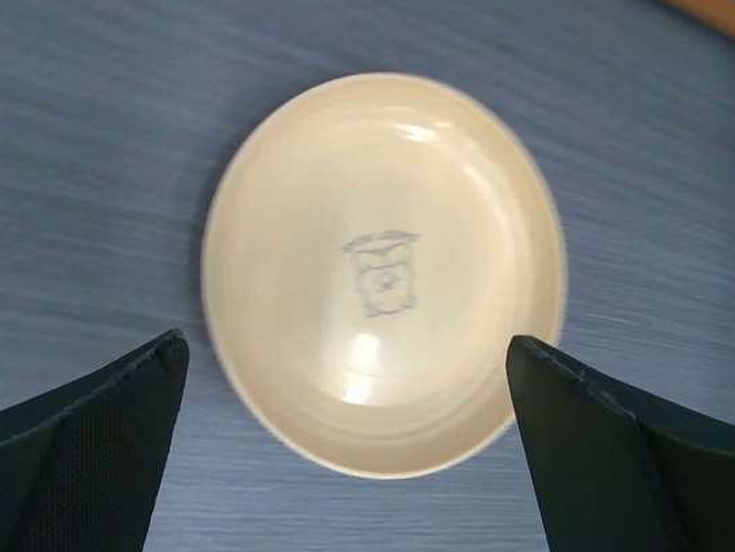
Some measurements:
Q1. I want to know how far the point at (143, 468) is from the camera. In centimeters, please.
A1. 11.7 centimeters

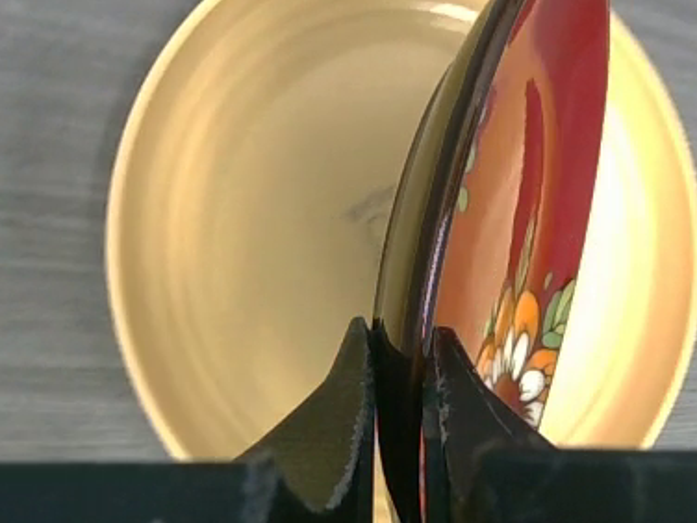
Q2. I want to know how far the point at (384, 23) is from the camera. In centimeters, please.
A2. 22.7 centimeters

